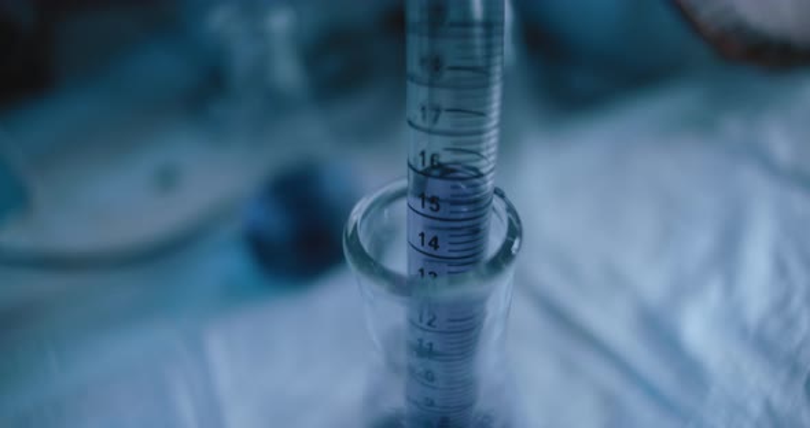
The true width of the blurred blue sphere is 3.6 cm.
At its longest, the beaker rim measures roughly 3.1 cm.
The distance of the blurred blue sphere seen at 301,220 from the beaker rim seen at 444,281 is about 8.3 cm.
